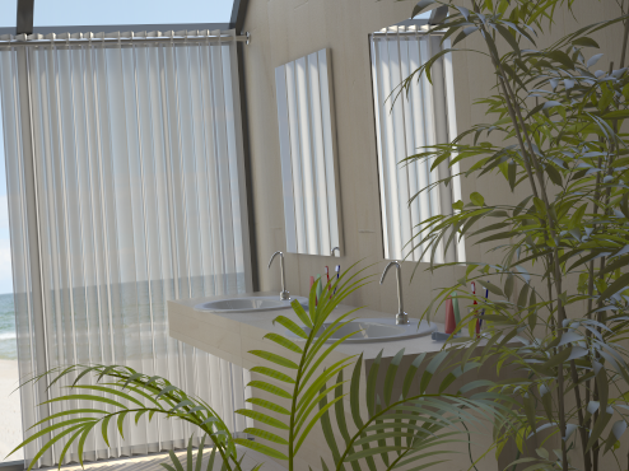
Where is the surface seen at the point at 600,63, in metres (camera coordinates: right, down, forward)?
(0.74, -0.45, 2.97)

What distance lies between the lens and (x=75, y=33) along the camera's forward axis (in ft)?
17.6

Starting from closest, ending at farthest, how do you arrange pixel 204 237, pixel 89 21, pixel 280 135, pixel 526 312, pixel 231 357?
pixel 526 312 → pixel 231 357 → pixel 280 135 → pixel 204 237 → pixel 89 21

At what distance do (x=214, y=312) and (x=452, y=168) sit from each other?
55.6 inches

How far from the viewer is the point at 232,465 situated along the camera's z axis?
533cm

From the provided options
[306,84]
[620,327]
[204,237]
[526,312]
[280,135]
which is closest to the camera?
[620,327]

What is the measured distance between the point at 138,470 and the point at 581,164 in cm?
368

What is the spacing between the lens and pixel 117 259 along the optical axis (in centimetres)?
544

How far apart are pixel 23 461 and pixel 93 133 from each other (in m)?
1.64

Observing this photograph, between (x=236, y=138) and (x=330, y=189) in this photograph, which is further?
(x=236, y=138)

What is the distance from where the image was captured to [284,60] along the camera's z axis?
17.1 feet

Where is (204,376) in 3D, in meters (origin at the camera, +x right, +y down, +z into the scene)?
(-0.55, 0.70, 5.63)

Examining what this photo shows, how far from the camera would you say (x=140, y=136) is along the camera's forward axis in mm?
5537

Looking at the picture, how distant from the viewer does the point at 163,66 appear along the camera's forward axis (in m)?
5.57

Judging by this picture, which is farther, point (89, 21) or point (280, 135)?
point (89, 21)

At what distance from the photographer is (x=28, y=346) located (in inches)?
209

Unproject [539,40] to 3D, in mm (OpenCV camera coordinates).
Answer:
(635, -555, 3226)

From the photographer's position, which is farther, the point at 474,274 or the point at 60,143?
the point at 60,143

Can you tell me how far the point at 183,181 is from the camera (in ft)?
18.4

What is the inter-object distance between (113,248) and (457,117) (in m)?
2.31

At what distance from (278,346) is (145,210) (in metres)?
1.84

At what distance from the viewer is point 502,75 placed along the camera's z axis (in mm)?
2061

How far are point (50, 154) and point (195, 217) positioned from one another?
78 centimetres
